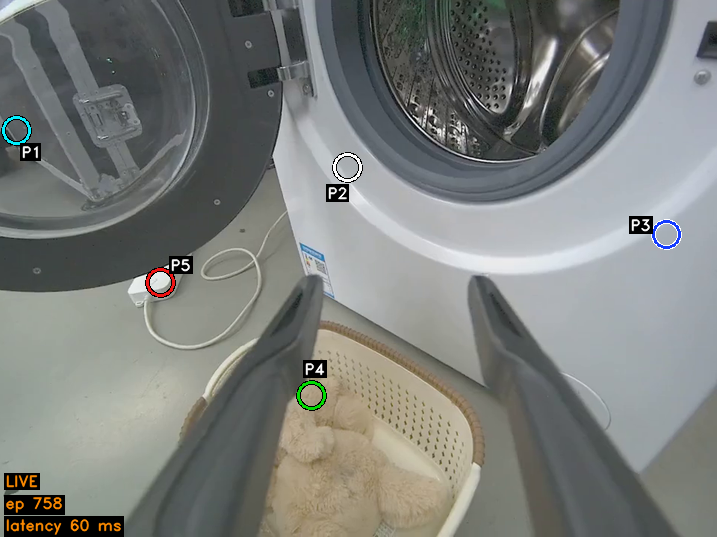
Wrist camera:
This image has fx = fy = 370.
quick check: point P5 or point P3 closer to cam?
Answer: Point P3
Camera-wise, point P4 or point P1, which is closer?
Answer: Point P1
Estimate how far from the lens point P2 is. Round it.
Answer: 0.50 meters
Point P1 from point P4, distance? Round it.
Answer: 0.41 meters
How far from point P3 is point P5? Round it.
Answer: 0.88 meters
